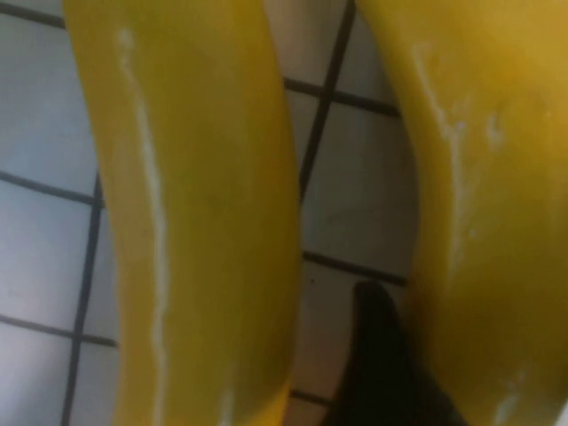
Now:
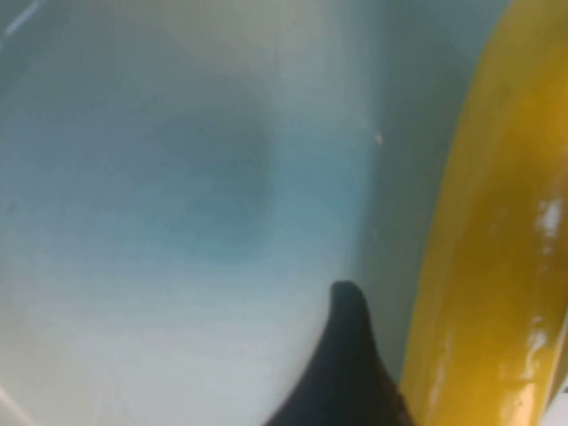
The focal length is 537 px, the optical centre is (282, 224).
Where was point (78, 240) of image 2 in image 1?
out of view
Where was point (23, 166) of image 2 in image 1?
out of view
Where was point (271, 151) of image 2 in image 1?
out of view
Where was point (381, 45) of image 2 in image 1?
out of view
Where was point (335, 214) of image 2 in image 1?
out of view
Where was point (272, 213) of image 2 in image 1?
out of view
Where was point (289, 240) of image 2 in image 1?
out of view
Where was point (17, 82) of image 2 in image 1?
out of view
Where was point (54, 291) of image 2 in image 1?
out of view
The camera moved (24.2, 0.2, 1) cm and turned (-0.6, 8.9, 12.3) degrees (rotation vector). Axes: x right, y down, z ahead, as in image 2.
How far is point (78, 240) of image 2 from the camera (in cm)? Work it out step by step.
Same point in image 1: out of view, so can't triangulate
Depth by eye: about 15.2 cm
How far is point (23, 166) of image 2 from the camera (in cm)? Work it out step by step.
Same point in image 1: out of view, so can't triangulate
Depth by eye: about 14.4 cm
